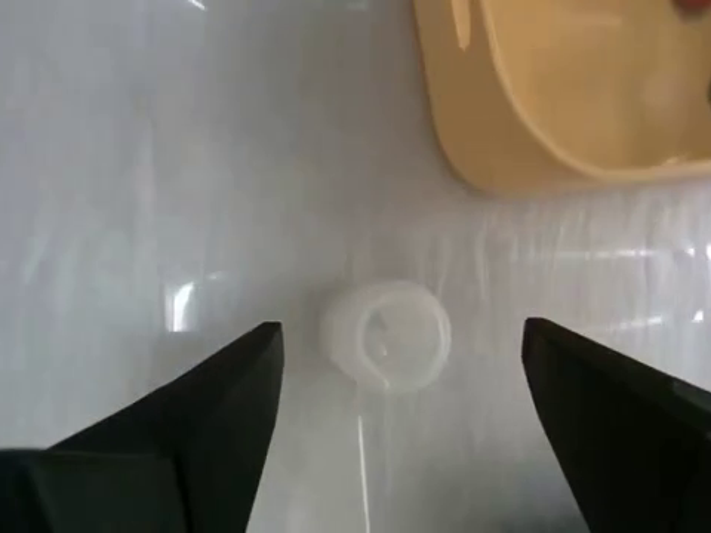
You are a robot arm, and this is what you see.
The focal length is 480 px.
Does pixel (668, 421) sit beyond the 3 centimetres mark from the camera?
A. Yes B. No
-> A.
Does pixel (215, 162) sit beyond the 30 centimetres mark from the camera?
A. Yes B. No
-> B.
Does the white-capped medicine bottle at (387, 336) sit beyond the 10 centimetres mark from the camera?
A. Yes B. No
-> A.
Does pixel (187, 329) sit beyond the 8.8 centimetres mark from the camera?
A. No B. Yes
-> B.
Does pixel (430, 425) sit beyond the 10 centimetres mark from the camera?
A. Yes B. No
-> A.
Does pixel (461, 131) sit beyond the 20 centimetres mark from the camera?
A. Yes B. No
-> B.
